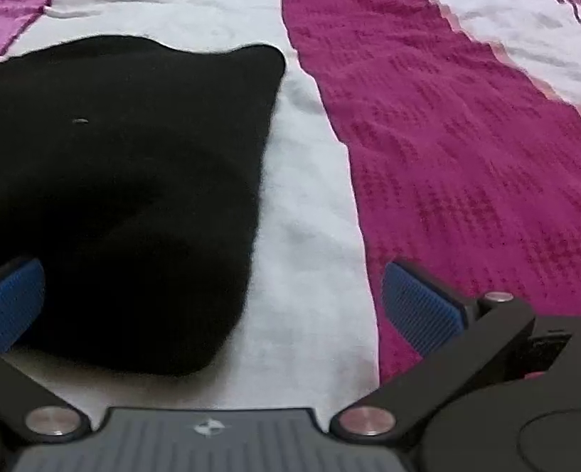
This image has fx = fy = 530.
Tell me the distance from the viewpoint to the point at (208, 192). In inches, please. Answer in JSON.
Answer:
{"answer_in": 7.1}
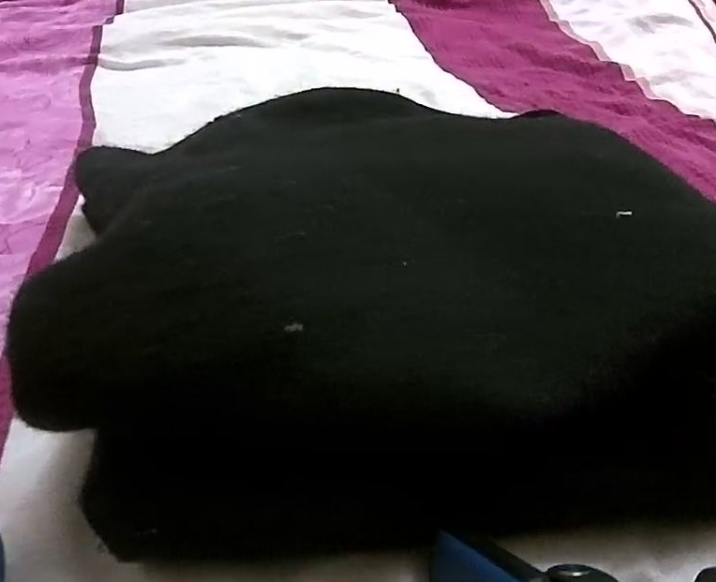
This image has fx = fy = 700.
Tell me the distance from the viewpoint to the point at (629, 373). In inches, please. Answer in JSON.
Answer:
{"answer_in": 5.9}
